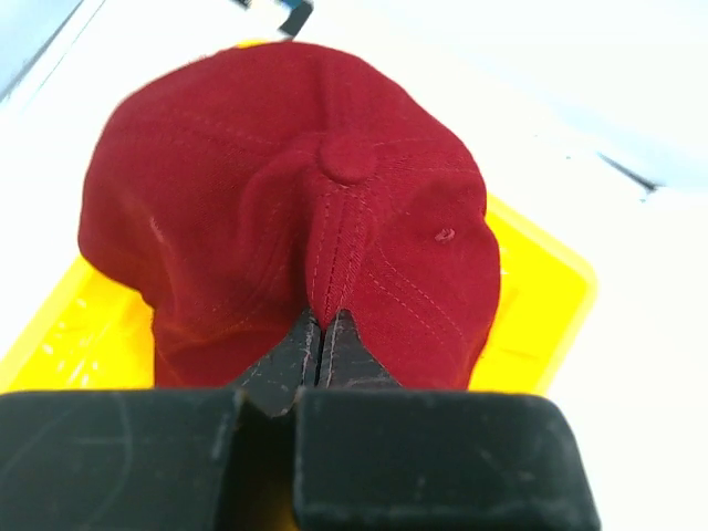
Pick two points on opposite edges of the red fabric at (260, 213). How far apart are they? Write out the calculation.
True span ≈ 14.1 cm
Edges: (82, 212), (483, 216)
Apparent span = √((483 − 82)² + (216 − 212)²) = 401 px
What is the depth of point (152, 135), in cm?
13.6
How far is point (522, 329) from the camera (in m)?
0.271
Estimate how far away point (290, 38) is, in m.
0.301
